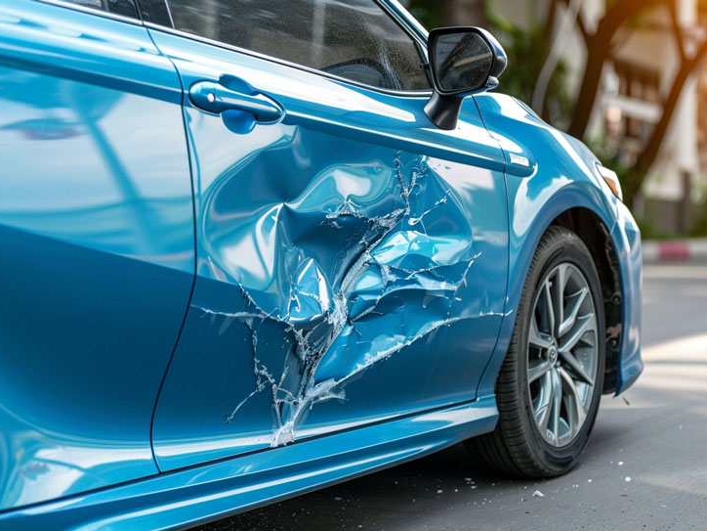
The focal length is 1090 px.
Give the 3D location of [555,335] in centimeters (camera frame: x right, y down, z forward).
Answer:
(63, 22, 342)

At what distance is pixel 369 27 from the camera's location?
9.48ft

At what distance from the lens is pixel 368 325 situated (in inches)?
102

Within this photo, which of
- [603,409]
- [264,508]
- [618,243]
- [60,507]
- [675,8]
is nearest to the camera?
[60,507]

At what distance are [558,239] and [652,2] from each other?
1338cm

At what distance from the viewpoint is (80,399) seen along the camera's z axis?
1.97 m

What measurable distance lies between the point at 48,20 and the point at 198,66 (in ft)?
1.14

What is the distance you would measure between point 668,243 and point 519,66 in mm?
3882

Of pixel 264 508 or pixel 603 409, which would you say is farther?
pixel 603 409

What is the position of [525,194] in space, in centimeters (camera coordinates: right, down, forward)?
(51, -21, 320)

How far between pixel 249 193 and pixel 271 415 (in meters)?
0.49

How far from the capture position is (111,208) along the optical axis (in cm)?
197

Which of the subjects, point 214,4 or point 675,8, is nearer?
point 214,4

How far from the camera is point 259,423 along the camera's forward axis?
234cm

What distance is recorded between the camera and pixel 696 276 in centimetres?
1305

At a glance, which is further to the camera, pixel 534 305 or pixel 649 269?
pixel 649 269

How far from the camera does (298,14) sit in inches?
105

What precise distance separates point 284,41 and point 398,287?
2.12ft

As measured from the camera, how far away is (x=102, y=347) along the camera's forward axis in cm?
199

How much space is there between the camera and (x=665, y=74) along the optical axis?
88.7 ft

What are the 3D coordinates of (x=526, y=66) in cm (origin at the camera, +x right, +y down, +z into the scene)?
(275, -315, 1727)

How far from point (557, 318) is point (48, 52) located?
2.00 meters

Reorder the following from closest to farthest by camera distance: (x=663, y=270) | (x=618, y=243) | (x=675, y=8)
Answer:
(x=618, y=243) < (x=663, y=270) < (x=675, y=8)
